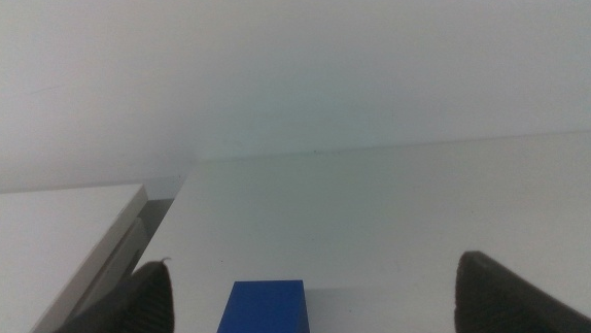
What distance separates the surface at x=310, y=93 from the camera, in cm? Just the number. 59.7
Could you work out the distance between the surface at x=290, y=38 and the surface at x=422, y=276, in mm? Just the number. 323
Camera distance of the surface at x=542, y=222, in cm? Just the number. 44.0
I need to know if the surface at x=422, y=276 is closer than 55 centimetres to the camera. Yes.
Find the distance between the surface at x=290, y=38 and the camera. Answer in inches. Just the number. 22.3
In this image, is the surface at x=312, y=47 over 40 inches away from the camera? No.
